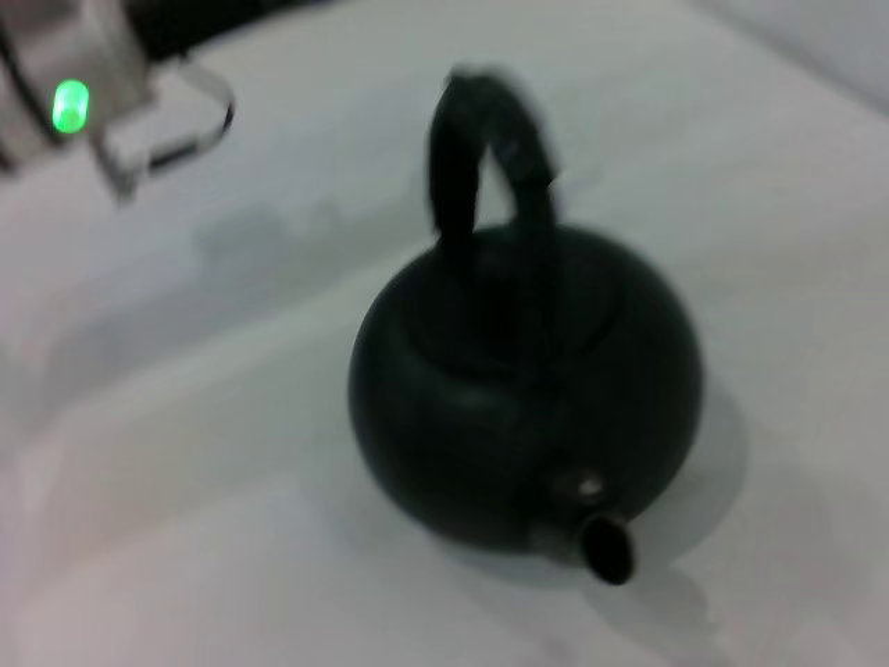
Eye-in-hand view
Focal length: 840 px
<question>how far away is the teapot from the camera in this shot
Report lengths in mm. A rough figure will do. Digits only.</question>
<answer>252</answer>
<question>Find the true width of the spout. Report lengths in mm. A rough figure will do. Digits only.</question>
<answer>15</answer>
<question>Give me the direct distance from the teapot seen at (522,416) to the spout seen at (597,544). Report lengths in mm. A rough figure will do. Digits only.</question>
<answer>43</answer>
